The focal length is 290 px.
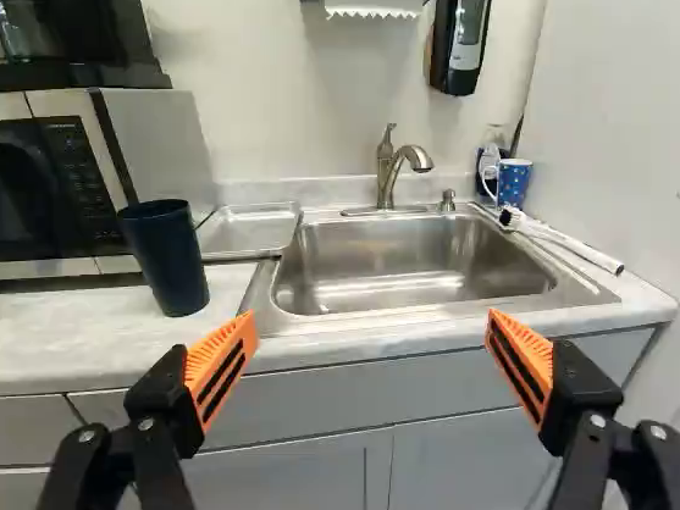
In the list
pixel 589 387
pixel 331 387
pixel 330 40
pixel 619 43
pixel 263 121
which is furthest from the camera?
pixel 263 121

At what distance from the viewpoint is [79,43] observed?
0.522m

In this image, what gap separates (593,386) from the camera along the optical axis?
4.00 inches

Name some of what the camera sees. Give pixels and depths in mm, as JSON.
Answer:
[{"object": "soap dispenser", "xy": [464, 23], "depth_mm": 664}, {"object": "faucet", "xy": [391, 172], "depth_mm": 758}, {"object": "blue patterned cup", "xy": [515, 181], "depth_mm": 765}, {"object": "steel sink", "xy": [413, 267], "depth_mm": 868}, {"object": "dark blue cup", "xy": [165, 259], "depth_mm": 437}, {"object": "shallow metallic tray", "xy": [249, 232], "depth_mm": 766}]

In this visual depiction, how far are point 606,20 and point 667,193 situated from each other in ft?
1.247

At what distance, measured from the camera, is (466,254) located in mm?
845

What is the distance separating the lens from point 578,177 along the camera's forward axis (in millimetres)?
623

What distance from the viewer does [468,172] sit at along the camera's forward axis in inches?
35.76

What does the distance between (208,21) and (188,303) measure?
2.291ft

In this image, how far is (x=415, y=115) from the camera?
33.22 inches

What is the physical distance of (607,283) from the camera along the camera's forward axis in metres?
0.475

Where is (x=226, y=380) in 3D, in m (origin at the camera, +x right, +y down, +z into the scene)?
(-0.056, 0.063, 0.152)

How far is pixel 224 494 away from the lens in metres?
0.549

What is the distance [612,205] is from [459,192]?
1.427 ft

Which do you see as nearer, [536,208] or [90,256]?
[90,256]

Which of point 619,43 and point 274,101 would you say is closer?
point 619,43

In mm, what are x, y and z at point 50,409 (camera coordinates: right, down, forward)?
(-394, 211, 426)

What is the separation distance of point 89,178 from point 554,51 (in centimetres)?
101.2
